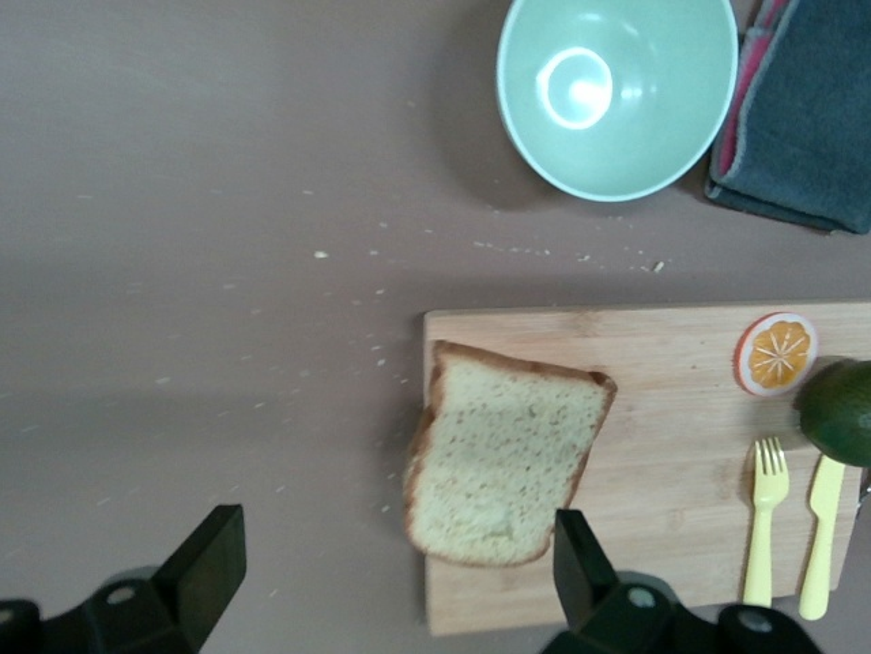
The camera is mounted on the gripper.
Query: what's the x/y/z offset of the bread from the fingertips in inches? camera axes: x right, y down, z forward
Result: (2.1, -0.1, 6.0)
